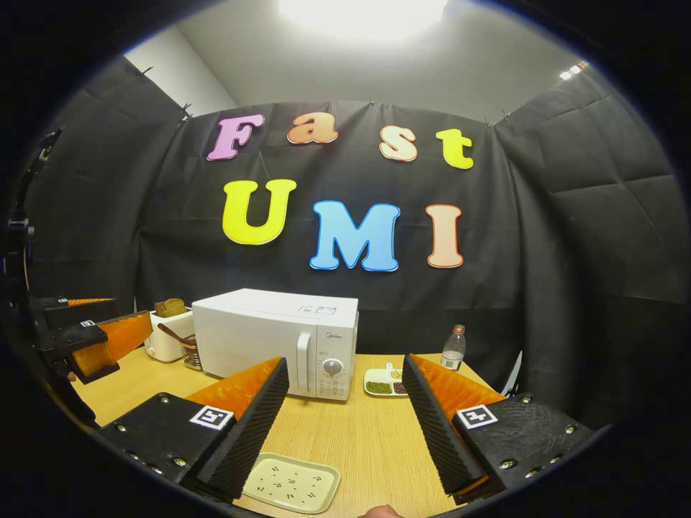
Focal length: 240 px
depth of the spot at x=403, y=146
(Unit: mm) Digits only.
928
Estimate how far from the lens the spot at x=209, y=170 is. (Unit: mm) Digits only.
909
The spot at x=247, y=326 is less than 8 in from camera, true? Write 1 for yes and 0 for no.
0
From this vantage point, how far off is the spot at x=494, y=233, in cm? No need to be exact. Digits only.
84
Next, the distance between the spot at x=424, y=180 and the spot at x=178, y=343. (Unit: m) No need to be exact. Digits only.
1.16
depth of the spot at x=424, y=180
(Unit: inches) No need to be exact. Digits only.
36
